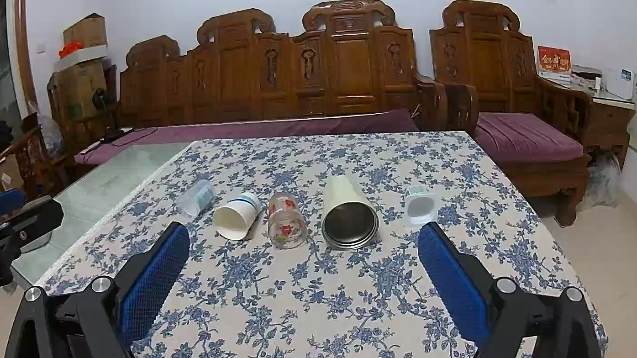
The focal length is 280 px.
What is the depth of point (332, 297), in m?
0.350
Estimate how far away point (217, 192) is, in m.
0.654
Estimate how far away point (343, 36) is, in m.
1.485
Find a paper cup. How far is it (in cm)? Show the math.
Position in the image: (235, 215)
Edge pixels: (221, 205), (252, 223)
Size in pixels = sqrt((252 - 221)^2 + (223 - 205)^2) = 36 px
True size: about 6.3 cm
Distance = focal length * true size / size in pixels = 280 * 6.3 / 36 = 49.0 cm
